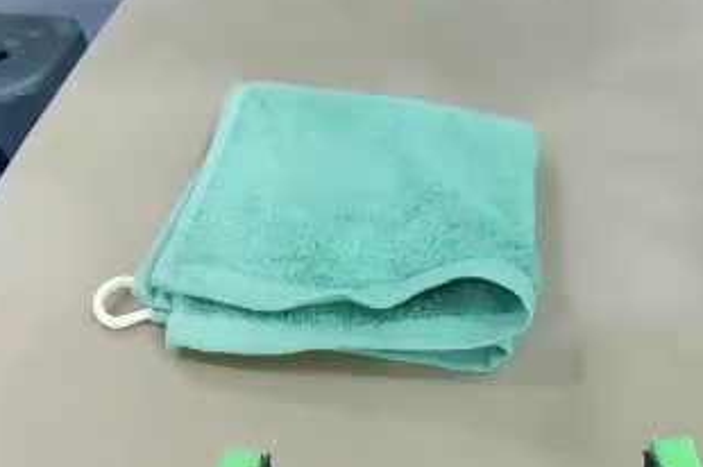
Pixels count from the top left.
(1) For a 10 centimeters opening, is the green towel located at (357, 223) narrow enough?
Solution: No
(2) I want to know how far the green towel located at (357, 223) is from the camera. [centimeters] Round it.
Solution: The green towel located at (357, 223) sits 42 centimeters from the camera.
